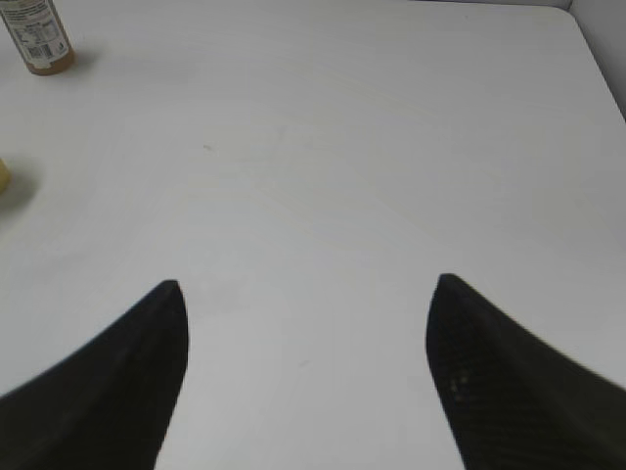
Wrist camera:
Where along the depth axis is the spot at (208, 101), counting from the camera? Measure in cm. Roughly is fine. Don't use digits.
Fifty centimetres
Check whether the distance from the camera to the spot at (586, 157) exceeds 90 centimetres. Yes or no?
No
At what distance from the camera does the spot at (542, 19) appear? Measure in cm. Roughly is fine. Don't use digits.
Fifty-nine centimetres
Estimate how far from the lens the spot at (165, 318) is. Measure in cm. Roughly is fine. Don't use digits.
Ten centimetres
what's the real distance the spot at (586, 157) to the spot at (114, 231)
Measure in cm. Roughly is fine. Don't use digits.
Forty-two centimetres
